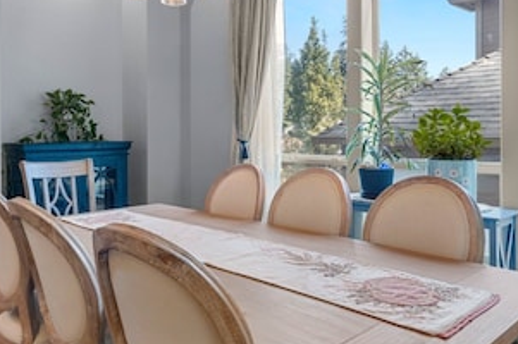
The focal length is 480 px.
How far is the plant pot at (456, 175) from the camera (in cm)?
243.2
